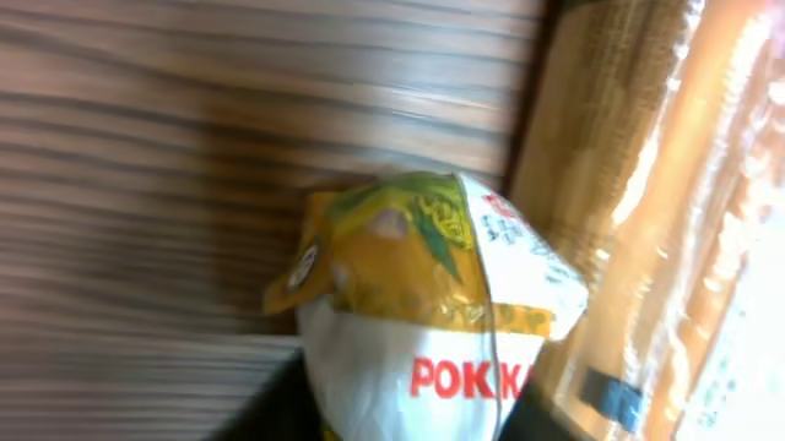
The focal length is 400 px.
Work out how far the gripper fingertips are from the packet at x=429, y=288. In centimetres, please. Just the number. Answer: 4.5
